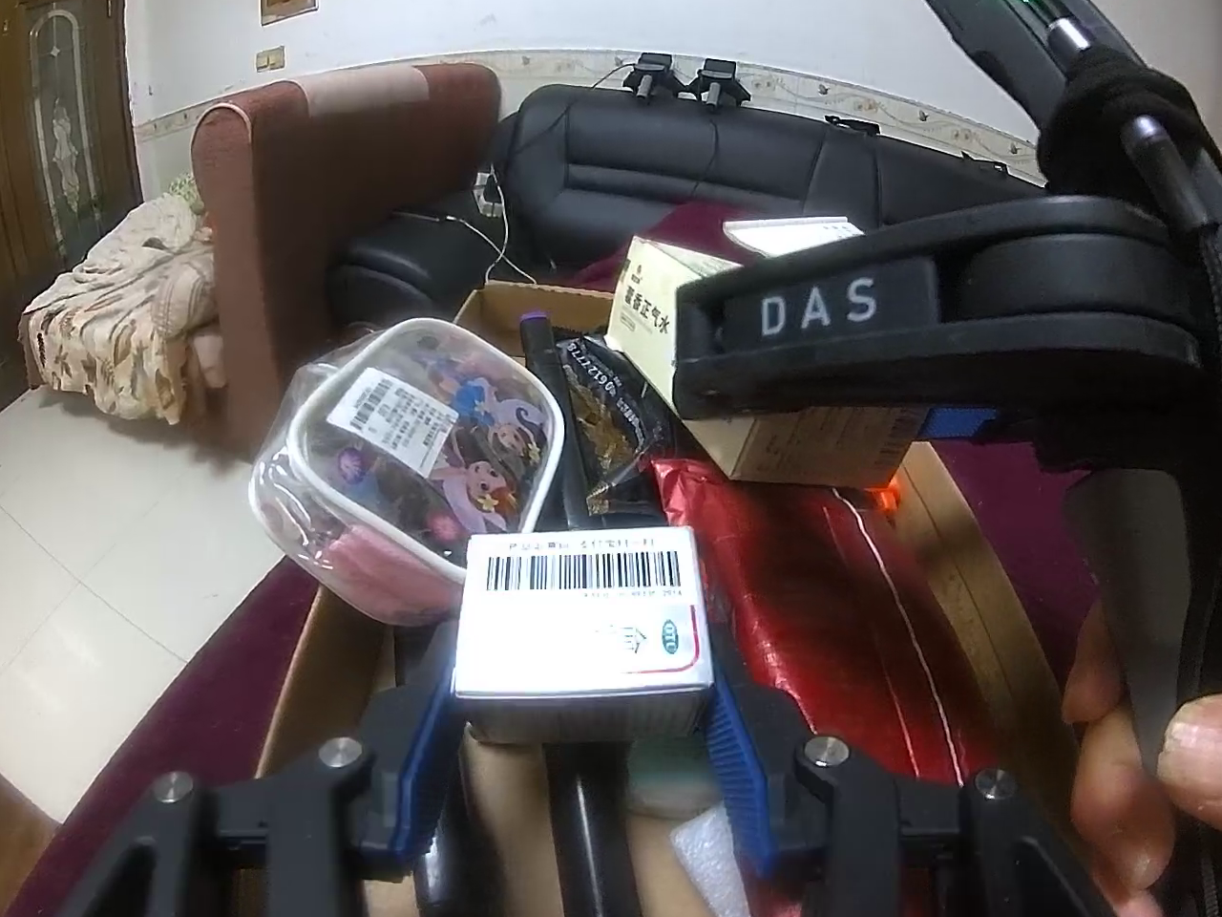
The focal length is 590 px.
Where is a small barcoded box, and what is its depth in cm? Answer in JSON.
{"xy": [582, 620], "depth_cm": 10.3}
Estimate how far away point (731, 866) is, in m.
0.100
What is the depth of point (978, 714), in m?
0.105
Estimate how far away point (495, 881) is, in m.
0.116
